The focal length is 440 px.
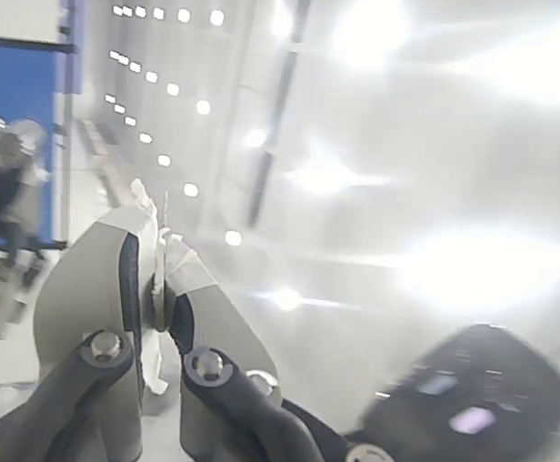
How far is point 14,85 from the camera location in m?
2.545

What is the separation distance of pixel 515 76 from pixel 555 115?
438 millimetres

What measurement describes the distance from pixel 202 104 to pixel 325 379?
431.3 cm

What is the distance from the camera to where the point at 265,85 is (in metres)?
5.848

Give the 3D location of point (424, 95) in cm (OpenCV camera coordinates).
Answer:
(128.7, -123.2, 447.0)

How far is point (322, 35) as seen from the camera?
5.258 metres

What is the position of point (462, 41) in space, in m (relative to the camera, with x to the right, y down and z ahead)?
(1.538, -1.628, 4.256)

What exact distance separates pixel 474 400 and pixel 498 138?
3.950m

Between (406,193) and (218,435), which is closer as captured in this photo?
(218,435)

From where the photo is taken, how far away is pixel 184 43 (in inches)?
271.01

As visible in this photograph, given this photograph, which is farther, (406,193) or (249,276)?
(249,276)

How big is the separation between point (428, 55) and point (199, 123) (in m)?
3.487

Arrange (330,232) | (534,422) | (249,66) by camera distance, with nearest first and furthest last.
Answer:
(534,422), (330,232), (249,66)

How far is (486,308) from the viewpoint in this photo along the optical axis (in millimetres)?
4061

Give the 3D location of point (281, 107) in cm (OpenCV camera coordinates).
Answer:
(0.8, -153.9, 570.3)

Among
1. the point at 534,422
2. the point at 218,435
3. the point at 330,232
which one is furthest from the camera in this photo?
the point at 330,232

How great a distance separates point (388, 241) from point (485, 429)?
4.258 m

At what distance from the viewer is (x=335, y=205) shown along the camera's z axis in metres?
5.162

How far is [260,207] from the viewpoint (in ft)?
19.804

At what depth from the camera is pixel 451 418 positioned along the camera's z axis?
533 millimetres

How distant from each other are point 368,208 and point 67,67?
3.275 metres

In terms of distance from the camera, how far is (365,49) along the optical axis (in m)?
4.891

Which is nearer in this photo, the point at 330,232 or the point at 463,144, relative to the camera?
the point at 463,144
